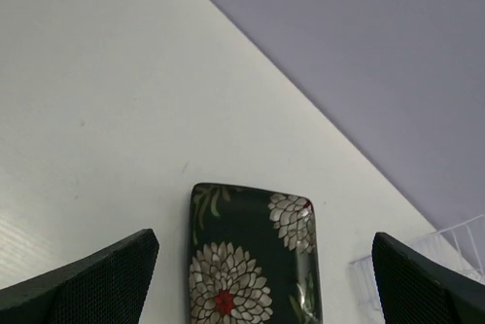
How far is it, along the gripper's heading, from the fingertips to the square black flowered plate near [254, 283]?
It's 0.125 m.
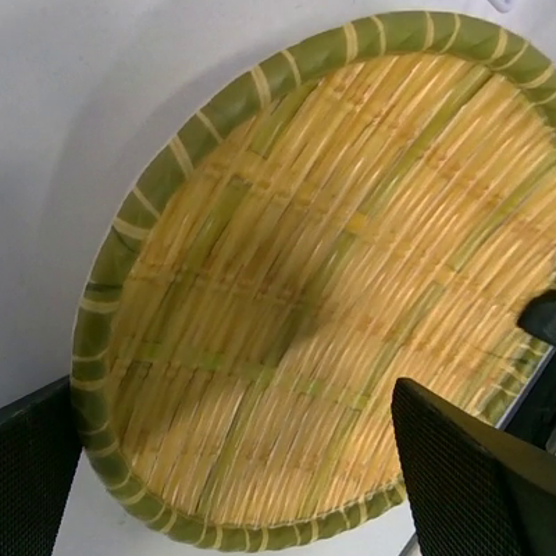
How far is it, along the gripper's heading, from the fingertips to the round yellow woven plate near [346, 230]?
It's 0.043 m.
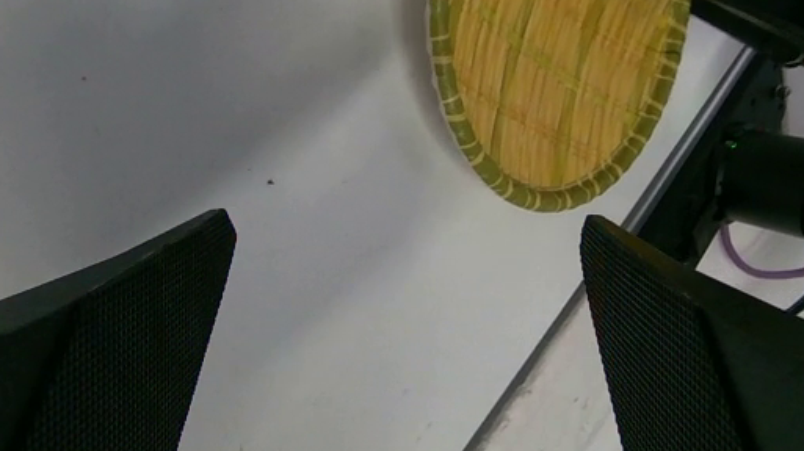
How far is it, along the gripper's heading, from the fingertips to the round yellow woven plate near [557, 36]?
It's 0.126 m.
